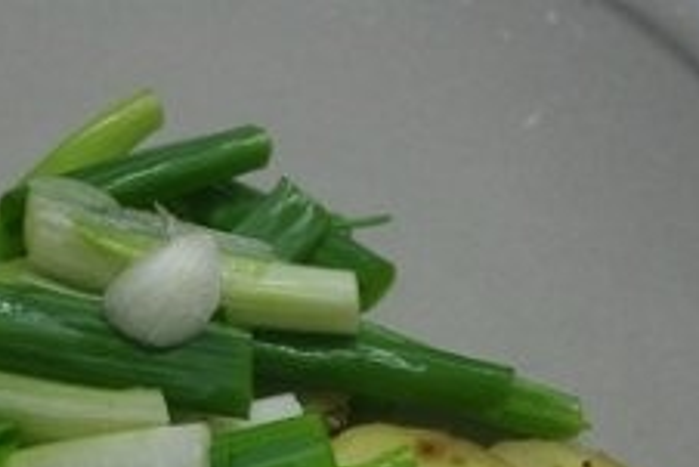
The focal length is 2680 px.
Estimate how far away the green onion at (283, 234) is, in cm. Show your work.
Edges: (188, 193), (387, 293)
Actual span ≈ 3.8 cm
Apparent span = √((387 - 188)² + (293 - 193)²) = 223 px
Depth = focal length × actual span / apparent span = 2680 × 3.8 / 223 = 45.7 cm
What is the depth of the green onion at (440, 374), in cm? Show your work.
Edges: (253, 338), (585, 416)
Actual span ≈ 5.6 cm
Apparent span = √((585 - 253)² + (416 - 338)²) = 341 px
Depth = focal length × actual span / apparent span = 2680 × 5.6 / 341 = 44.0 cm
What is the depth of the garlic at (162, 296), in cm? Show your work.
Edges: (103, 292), (221, 291)
Actual span ≈ 1.9 cm
Apparent span = √((221 - 103)² + (292 - 291)²) = 118 px
Depth = focal length × actual span / apparent span = 2680 × 1.9 / 118 = 43.2 cm
